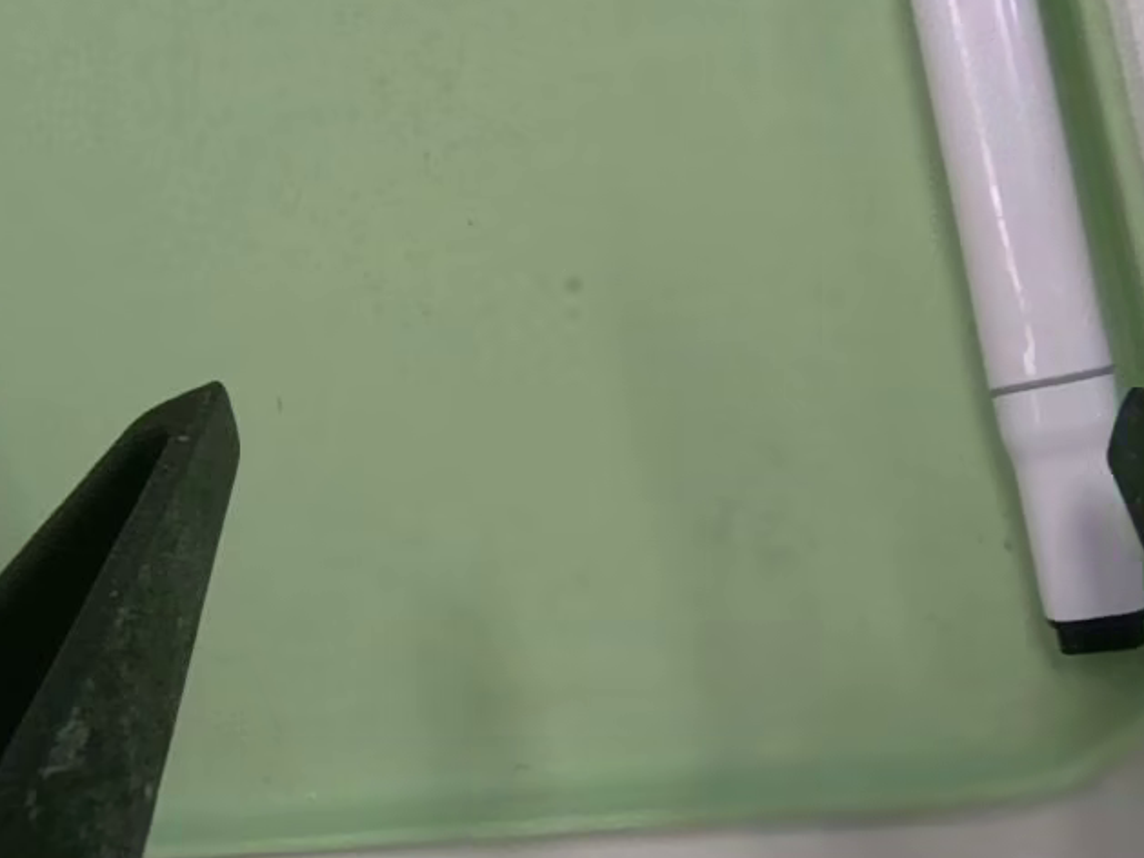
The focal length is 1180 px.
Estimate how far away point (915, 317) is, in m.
0.172
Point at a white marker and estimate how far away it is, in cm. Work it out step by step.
Position in the image: (1006, 222)
Endpoints: (960, 235), (1081, 211)
Size in the image = sqrt((1081 - 960)^2 + (235 - 211)^2) = 123 px
Actual size ≈ 1.6 cm
Depth = focal length * actual size / size in the image = 1180 * 1.6 / 123 = 15.3 cm
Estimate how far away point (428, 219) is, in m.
0.205
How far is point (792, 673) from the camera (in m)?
0.184
